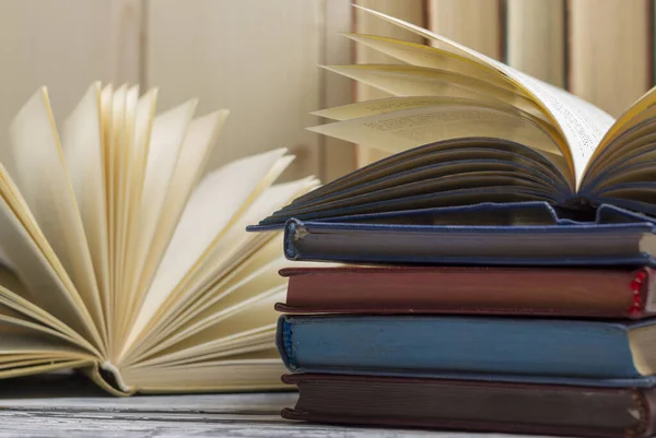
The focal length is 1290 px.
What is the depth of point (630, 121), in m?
0.55
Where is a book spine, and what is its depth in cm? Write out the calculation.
Position in the image: (285, 343)
Edges: (281, 316), (290, 370)
Apparent span = sqrt((290 - 281)^2 + (370 - 316)^2) = 55 px
Physical span ≈ 2.5 cm
Distance from the camera = focal length * physical span / apparent span = 1290 * 2.5 / 55 = 58.6 cm
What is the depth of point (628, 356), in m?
0.51
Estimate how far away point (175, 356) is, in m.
0.66
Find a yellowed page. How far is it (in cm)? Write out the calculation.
Position in the image: (90, 185)
Edges: (90, 86), (105, 342)
Apparent span = sqrt((105 - 90)^2 + (342 - 86)^2) = 256 px
Physical span ≈ 13.7 cm
Distance from the camera = focal length * physical span / apparent span = 1290 * 13.7 / 256 = 69.0 cm
